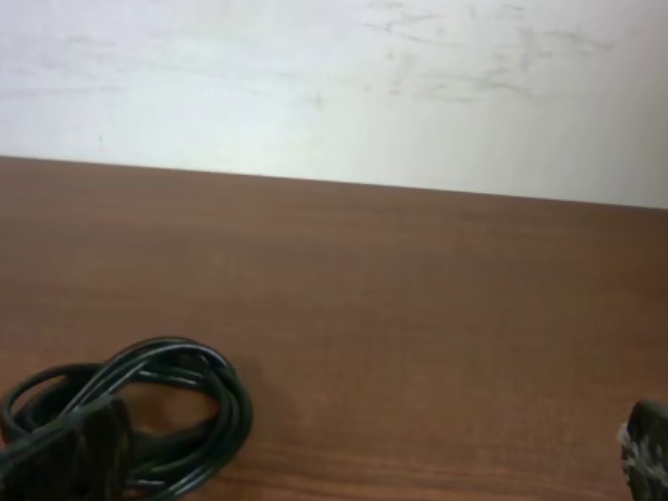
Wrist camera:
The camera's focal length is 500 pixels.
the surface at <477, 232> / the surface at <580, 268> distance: 0.112 meters
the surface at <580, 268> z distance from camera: 0.477 meters
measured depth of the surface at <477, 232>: 0.536 meters
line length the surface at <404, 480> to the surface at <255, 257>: 0.260 meters
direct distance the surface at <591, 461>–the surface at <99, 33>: 0.629 meters
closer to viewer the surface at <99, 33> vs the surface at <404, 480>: the surface at <404, 480>
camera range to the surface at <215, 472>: 0.271 meters
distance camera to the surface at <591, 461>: 0.286 meters
